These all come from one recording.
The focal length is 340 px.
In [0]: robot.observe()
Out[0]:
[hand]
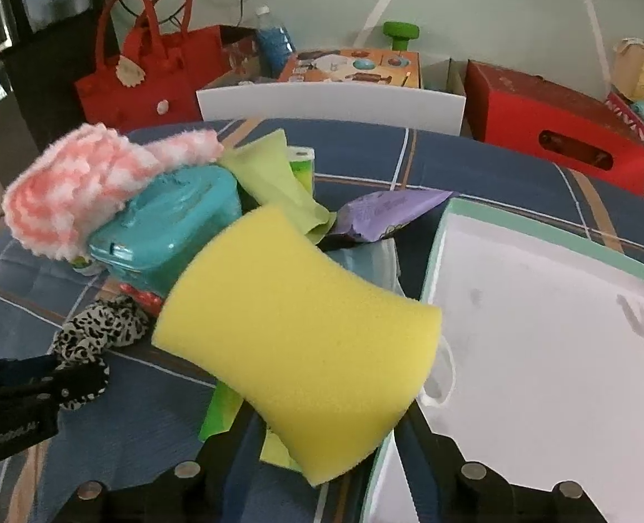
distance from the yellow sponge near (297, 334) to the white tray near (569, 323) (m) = 0.202
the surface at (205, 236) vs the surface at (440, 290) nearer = surface at (205, 236)
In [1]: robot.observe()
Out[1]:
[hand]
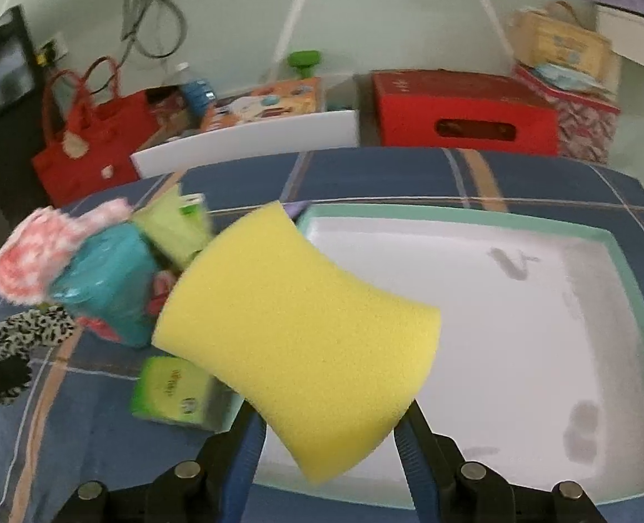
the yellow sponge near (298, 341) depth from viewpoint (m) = 0.105
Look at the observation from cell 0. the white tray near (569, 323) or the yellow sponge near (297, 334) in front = yellow sponge
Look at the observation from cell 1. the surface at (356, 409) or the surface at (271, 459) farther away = surface at (271, 459)
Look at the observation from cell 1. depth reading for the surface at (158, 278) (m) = 0.258
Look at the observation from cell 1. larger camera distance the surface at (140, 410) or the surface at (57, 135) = surface at (57, 135)
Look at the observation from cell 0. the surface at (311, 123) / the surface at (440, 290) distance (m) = 0.303
